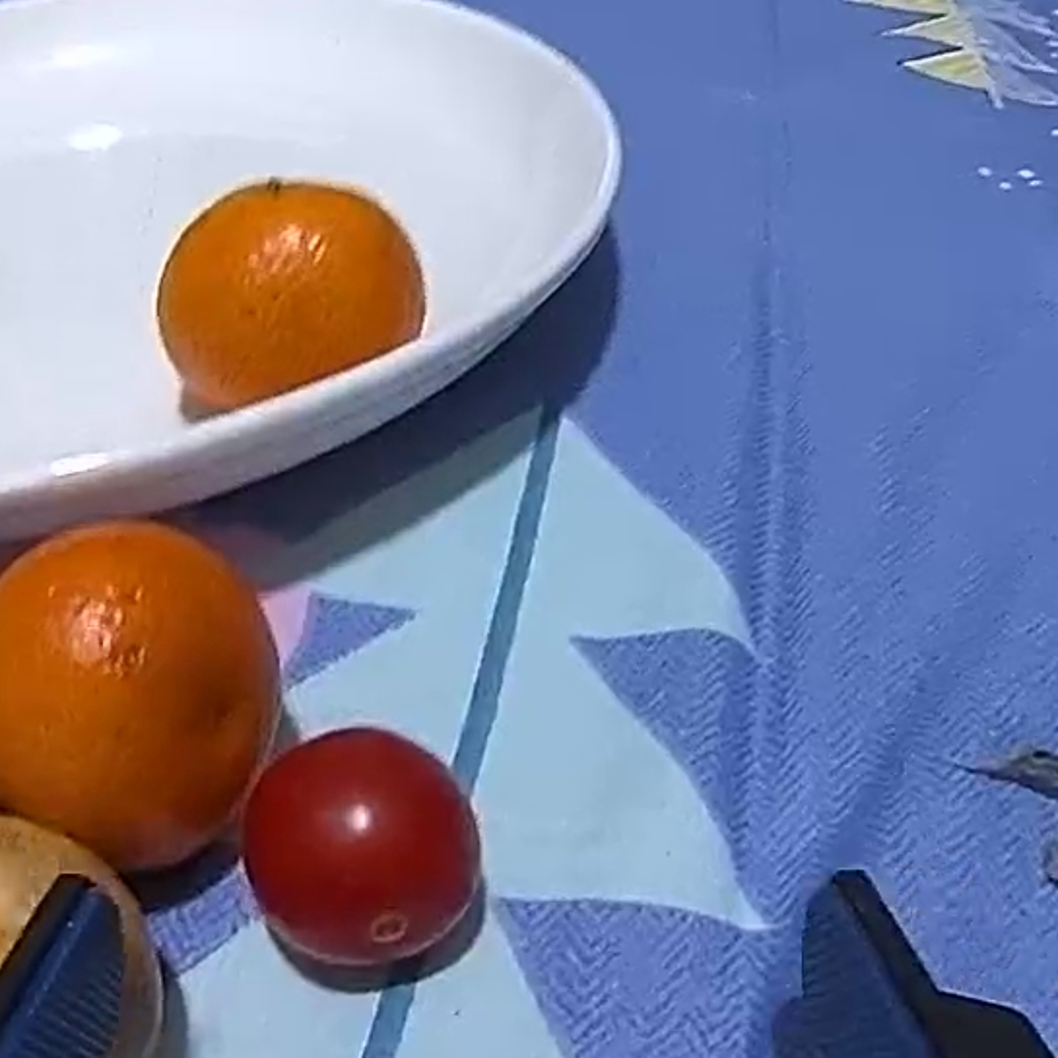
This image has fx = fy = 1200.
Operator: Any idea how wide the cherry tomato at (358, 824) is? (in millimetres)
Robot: roughly 29 millimeters
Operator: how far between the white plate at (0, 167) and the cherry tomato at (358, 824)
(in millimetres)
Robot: roughly 251 millimeters
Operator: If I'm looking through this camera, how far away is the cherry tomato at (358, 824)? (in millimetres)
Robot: roughly 143 millimeters
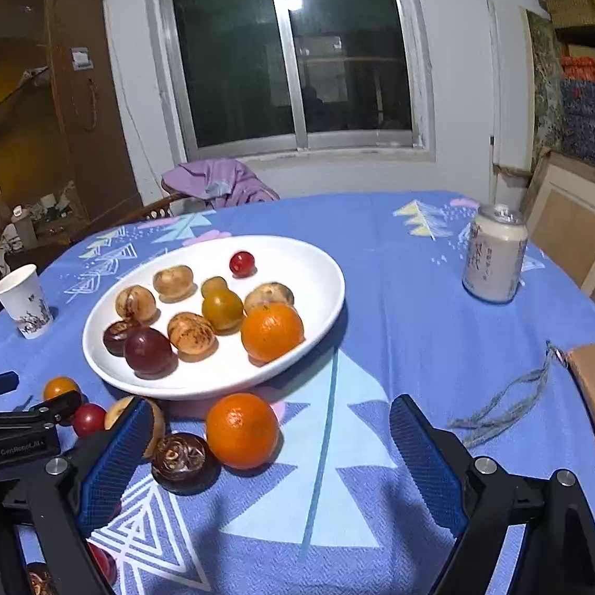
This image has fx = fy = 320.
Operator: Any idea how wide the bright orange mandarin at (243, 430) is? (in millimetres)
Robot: roughly 42 millimeters
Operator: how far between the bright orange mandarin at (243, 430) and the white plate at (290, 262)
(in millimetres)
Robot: roughly 230 millimeters
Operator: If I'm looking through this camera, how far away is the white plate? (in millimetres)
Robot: roughly 363 millimeters
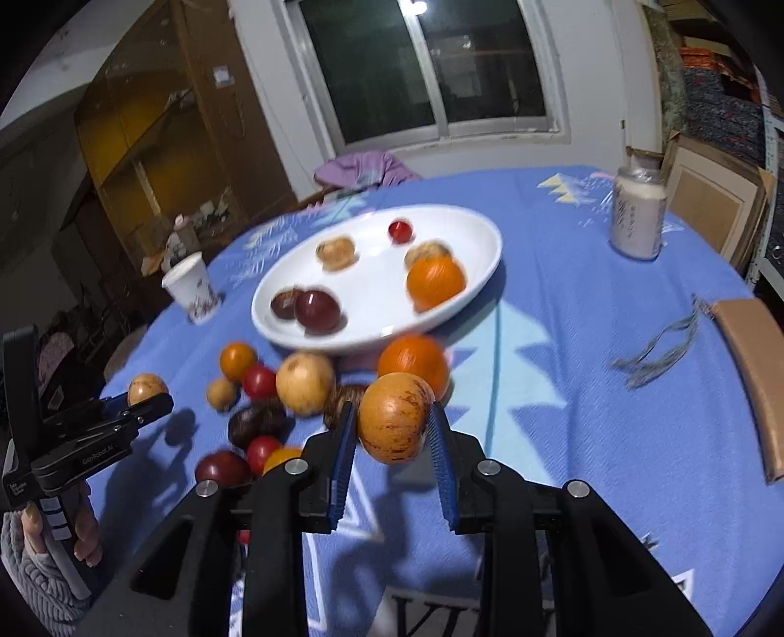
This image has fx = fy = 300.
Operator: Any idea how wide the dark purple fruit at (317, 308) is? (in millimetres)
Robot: roughly 41 millimeters
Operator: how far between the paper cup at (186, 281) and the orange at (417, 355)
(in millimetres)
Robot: roughly 346 millimeters
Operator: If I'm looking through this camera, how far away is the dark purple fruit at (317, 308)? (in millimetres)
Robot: roughly 239 millimeters
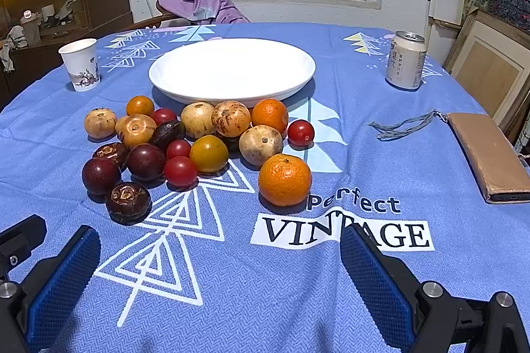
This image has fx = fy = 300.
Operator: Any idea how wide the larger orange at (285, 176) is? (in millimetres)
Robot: roughly 45 millimeters
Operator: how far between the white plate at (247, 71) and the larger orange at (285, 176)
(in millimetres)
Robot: roughly 289 millimeters
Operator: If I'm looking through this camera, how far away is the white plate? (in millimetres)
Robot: roughly 489 millimeters
